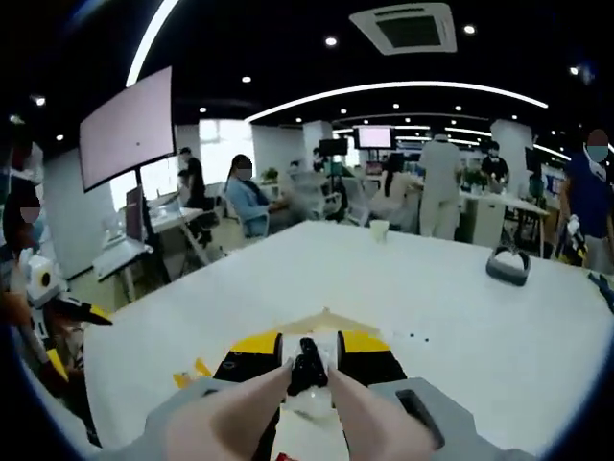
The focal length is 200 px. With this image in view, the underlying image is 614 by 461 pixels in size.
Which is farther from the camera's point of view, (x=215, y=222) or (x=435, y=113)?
(x=435, y=113)

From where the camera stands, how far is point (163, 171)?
11.039 ft

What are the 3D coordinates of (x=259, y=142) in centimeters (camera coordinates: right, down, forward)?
(-144.5, -269.7, 517.9)

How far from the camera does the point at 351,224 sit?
2239 mm

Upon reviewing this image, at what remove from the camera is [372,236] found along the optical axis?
2.558ft

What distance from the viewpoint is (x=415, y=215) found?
2.266 metres

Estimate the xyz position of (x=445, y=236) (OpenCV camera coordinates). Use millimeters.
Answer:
(1557, -14, 1976)

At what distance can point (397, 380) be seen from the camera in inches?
2.18

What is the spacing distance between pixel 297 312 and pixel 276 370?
384 mm

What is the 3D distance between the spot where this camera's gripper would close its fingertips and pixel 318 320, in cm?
27.1

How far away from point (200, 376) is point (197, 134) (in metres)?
5.150

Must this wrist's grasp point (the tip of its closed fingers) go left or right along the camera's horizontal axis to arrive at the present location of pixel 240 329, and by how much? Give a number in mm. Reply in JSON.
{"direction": "left", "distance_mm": 161}

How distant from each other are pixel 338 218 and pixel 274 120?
14.568 ft

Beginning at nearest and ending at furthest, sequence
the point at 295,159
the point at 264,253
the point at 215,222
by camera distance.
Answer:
the point at 264,253 < the point at 215,222 < the point at 295,159

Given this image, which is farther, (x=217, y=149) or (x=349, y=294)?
(x=217, y=149)

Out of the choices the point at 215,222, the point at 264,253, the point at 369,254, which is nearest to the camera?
the point at 369,254

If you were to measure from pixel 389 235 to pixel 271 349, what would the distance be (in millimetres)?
840

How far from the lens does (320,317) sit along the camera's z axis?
37.9 cm

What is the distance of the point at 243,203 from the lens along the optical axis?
1809 millimetres

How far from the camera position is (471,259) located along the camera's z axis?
0.558m

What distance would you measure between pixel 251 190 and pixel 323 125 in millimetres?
4592

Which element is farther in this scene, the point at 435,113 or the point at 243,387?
the point at 435,113

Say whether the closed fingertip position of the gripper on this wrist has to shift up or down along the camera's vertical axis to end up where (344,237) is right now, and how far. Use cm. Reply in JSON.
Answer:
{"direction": "up", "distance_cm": 5.6}

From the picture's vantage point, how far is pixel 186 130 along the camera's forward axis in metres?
3.601

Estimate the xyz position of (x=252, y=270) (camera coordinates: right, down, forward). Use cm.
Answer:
(-18.9, 10.6, 64.0)

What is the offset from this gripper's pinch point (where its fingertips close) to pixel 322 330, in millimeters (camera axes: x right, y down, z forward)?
(12, 125, 238)

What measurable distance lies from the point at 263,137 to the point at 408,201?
182.18 inches
